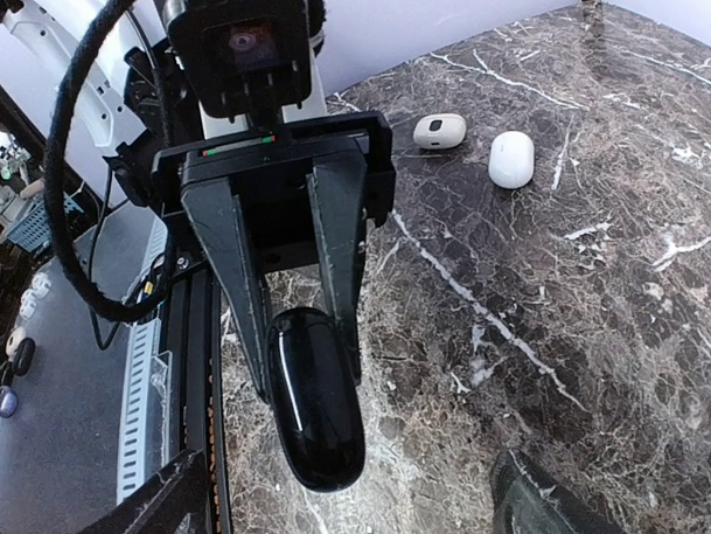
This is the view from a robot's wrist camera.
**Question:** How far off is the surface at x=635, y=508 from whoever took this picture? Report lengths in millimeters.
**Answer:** 152

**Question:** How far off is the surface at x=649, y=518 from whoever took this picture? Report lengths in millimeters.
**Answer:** 145

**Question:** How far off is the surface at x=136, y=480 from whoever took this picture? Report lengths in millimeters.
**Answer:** 275

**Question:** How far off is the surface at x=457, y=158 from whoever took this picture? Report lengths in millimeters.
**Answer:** 375

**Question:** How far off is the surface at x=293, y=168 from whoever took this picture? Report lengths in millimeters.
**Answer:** 143

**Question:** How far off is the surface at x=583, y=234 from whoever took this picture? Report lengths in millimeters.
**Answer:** 270

